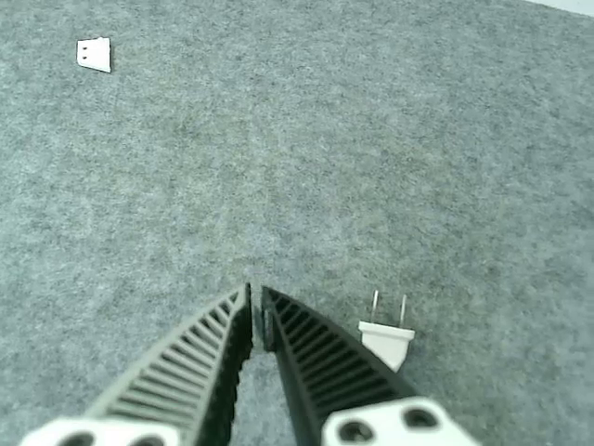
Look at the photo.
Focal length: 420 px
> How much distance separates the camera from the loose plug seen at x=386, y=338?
Roughly 6.7 in.
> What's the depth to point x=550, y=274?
Roughly 7.8 in.
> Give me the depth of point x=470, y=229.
Roughly 8.1 in.
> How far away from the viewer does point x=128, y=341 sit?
Roughly 6.9 in.
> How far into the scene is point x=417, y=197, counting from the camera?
Roughly 8.3 in.
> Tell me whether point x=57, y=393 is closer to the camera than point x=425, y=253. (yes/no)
Yes.
